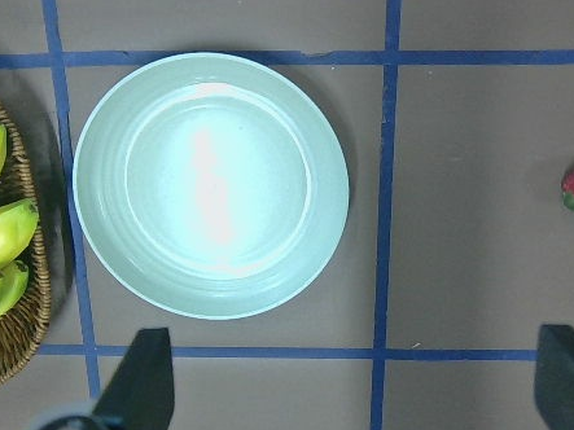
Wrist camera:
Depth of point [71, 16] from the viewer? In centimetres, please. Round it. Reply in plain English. Measured from the camera, point [71, 16] is 42 cm away.
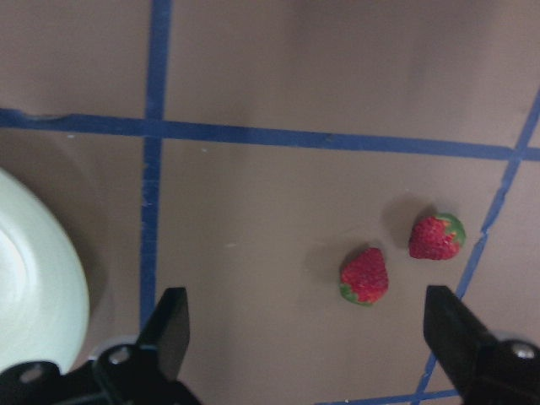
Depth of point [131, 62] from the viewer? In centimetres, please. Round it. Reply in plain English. Measured from the camera, point [131, 62] is 20 cm away.
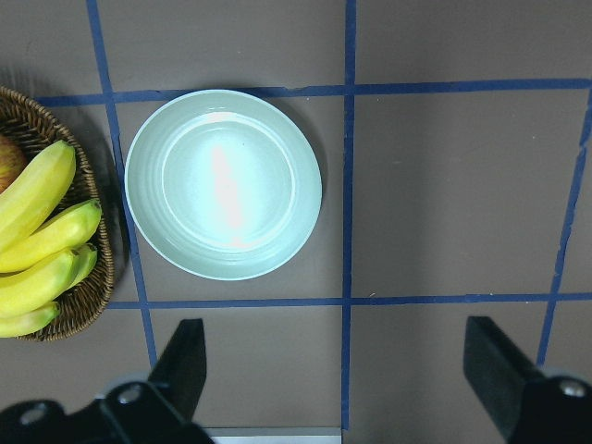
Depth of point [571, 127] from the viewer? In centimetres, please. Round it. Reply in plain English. Measured from the camera, point [571, 127] is 43 cm away.
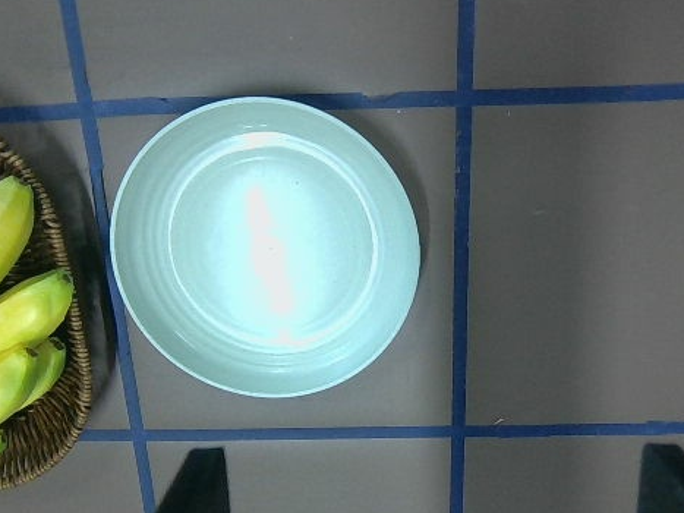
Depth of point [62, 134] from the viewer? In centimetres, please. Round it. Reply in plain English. Measured from the camera, point [62, 134] is 45 cm away.
